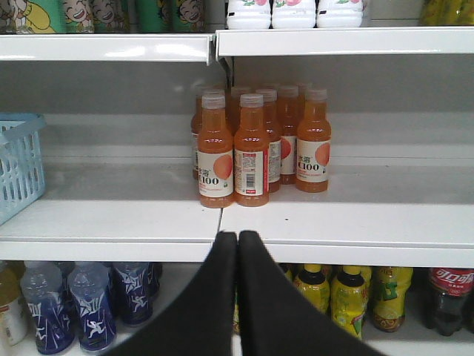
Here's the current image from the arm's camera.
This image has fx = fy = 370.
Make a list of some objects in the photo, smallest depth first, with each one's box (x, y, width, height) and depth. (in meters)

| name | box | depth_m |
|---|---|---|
| green can | [10, 0, 56, 34] | 0.486 |
| white bottle pack | [316, 0, 47, 27] | 0.512 |
| white bottle pack | [272, 0, 44, 29] | 0.513 |
| white bottle pack | [227, 0, 44, 30] | 0.517 |
| green can | [62, 0, 32, 33] | 0.554 |
| orange juice bottle | [198, 93, 35, 115] | 0.620 |
| orange juice bottle | [234, 94, 36, 113] | 0.623 |
| light blue plastic basket | [0, 113, 45, 112] | 0.640 |
| yellow bottle | [330, 266, 37, 73] | 0.650 |
| orange juice bottle | [228, 86, 23, 49] | 0.652 |
| yellow bottle | [293, 264, 37, 50] | 0.658 |
| orange juice bottle | [256, 89, 25, 104] | 0.665 |
| blue bottle | [21, 261, 54, 94] | 0.674 |
| blue bottle | [67, 262, 49, 90] | 0.675 |
| orange juice bottle | [296, 89, 35, 104] | 0.679 |
| green can | [171, 0, 34, 33] | 0.702 |
| orange juice bottle | [277, 85, 21, 100] | 0.703 |
| dark cola bottle | [424, 268, 50, 68] | 0.712 |
| green can | [136, 0, 34, 33] | 0.724 |
| blue bottle | [113, 262, 40, 64] | 0.778 |

